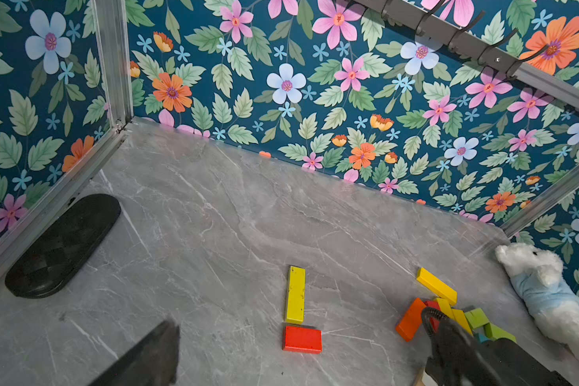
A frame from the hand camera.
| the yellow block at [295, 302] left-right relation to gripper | left |
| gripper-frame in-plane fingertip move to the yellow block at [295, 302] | left: 2.9 cm / down: 27.7 cm |
